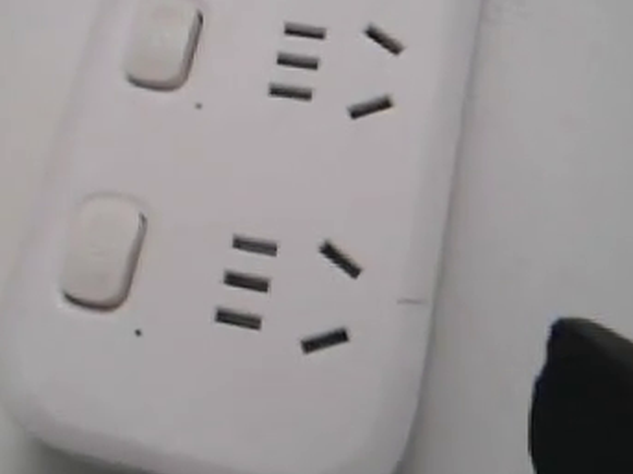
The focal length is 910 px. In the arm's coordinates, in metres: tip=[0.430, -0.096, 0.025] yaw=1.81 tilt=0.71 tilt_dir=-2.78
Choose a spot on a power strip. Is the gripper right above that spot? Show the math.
Power strip: pixel (216, 305)
Going straight down, the gripper lands at: (225, 435)
Offset right in the image ≈ -0.002 m
Offset up in the image ≈ 0.021 m
Image right, in the arm's axes = (cos(yaw), sin(yaw)) = (cos(1.81), sin(1.81)) = (-0.237, 0.972)
Image up, in the arm's axes = (-sin(yaw), cos(yaw)) = (-0.972, -0.237)
Move = offset right * image right + offset up * image up = -0.002 * (-0.237, 0.972) + 0.021 * (-0.972, -0.237) = (-0.020, -0.007) m
Target = tip + move = (0.430, -0.096) + (-0.020, -0.007) = (0.410, -0.103) m
Length of the move = sqrt((-0.020)^2 + (-0.007)^2) = 0.021 m
Lined up (within 0.02 m)? 0.021 >= 0.02, so no
